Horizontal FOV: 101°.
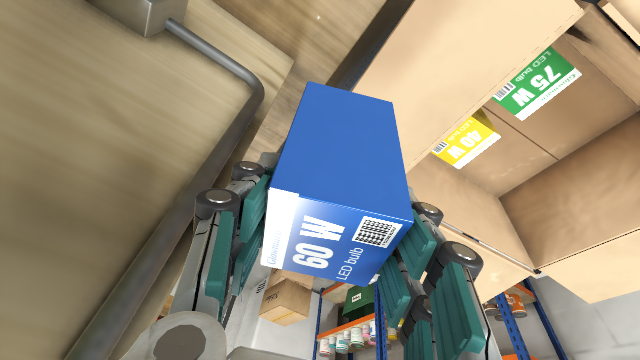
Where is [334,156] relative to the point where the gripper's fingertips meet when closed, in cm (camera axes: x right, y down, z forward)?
(0.3, -3.3, -1.6)

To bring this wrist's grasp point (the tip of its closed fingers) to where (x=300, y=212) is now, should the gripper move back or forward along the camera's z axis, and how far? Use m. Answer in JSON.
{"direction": "back", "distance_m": 0.032}

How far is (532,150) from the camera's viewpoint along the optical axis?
1.494ft

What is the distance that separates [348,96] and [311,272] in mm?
117

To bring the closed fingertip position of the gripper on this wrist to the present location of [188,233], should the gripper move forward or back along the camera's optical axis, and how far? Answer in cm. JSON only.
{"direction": "forward", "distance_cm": 4.7}

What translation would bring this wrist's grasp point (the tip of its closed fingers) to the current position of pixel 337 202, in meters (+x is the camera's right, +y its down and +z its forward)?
(0.003, -0.012, -0.037)

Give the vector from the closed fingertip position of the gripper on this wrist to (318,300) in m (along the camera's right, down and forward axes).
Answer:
(-0.021, 1.307, 2.781)

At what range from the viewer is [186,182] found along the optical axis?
21.7 cm

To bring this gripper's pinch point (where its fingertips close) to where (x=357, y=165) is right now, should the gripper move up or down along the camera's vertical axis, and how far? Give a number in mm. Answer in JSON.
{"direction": "up", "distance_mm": 28}

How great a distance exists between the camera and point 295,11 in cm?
43.0

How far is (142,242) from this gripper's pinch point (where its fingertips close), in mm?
125

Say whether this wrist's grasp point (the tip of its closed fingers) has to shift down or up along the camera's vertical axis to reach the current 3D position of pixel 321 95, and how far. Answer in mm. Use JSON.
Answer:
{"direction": "up", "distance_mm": 77}

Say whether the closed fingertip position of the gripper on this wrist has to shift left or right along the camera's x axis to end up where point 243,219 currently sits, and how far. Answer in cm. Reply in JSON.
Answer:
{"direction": "left", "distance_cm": 3.3}

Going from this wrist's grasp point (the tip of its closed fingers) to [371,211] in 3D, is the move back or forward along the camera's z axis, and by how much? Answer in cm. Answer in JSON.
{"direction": "back", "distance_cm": 3.7}

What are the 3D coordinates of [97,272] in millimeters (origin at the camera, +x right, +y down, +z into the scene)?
(-127, 53, 152)

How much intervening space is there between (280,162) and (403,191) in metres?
0.058

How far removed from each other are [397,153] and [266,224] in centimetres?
7.9

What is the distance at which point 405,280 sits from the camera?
0.122 m

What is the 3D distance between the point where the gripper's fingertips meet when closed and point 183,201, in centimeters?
11.1

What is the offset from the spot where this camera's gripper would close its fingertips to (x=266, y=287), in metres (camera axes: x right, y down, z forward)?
(-0.550, 1.074, 2.561)
